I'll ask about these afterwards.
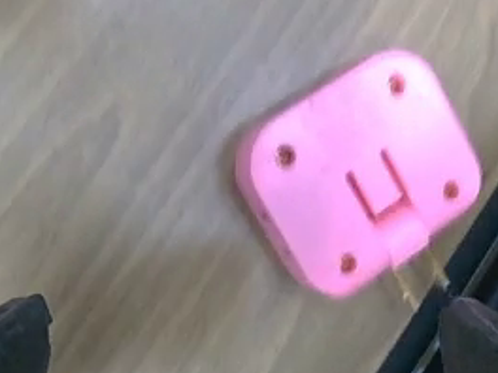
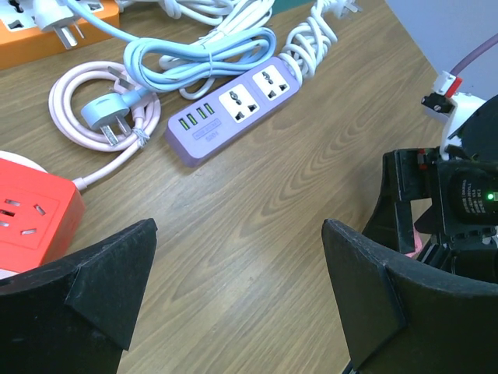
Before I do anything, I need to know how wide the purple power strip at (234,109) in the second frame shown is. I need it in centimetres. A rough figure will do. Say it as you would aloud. five centimetres
